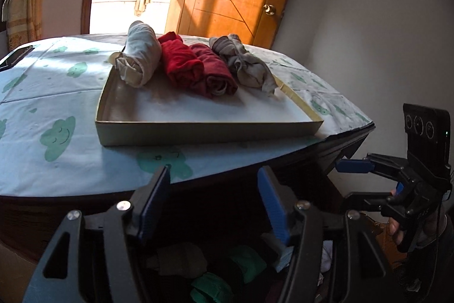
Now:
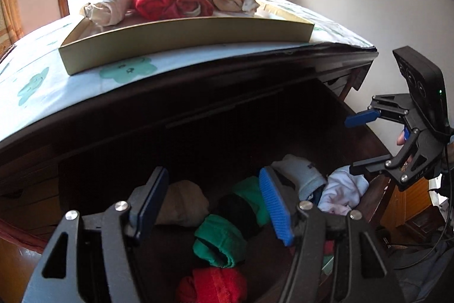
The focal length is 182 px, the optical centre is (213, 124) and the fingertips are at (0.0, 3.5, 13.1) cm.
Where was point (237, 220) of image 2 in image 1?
[228, 279]
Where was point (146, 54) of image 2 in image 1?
[178, 145]
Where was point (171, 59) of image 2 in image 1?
[203, 161]
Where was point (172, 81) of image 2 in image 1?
[203, 186]
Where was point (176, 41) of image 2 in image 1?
[208, 139]
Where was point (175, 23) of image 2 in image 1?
[208, 125]
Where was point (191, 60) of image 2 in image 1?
[220, 166]
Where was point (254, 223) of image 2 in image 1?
[242, 282]
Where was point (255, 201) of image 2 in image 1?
[244, 265]
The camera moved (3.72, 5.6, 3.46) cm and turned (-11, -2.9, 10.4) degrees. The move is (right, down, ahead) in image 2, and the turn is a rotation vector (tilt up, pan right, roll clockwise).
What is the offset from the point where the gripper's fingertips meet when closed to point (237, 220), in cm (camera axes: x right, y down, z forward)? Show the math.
Match in image 1: (228, 279)
Lens distortion: too large to triangulate
Depth by eye ≈ 17.0 cm
Right of the camera ≈ 2.5 cm
Down from the camera ≈ 10.0 cm
From the fingertips = (right, down, depth) − fingertips = (2.5, 10.0, 17.0) − (0.0, 3.5, 13.1) = (2.5, 6.5, 3.9) cm
Would the fingertips close on that exact spot? no
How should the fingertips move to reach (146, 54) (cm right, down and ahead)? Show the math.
Match in image 1: (178, 145)
Lens distortion: too large to triangulate
Depth by eye ≈ 15.0 cm
Right of the camera ≈ -6.2 cm
Down from the camera ≈ -6.4 cm
From the fingertips = (right, down, depth) − fingertips = (-6.2, -6.4, 15.0) − (0.0, 3.5, 13.1) = (-6.2, -9.9, 1.9) cm
Would the fingertips close on that exact spot? no
